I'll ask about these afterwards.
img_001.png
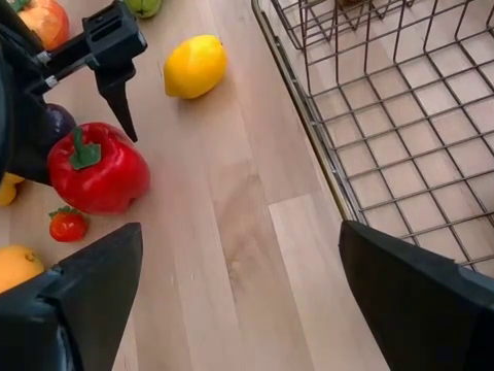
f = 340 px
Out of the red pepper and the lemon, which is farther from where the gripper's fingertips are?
The lemon.
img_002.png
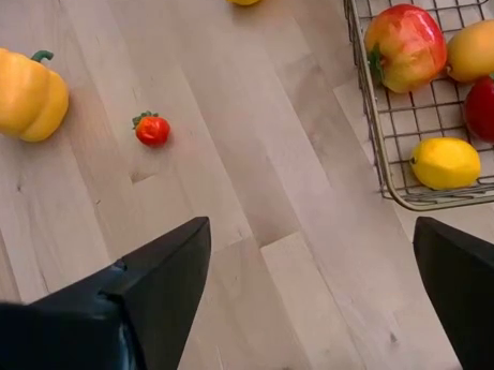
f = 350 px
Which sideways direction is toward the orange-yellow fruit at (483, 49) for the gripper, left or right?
Right.
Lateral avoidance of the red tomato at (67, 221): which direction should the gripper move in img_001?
Right.
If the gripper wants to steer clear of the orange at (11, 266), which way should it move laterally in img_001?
Right.
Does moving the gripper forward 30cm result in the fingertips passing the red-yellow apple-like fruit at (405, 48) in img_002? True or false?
True.
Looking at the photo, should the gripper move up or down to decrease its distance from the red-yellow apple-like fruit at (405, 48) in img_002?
Up.
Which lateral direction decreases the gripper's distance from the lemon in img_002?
Right.
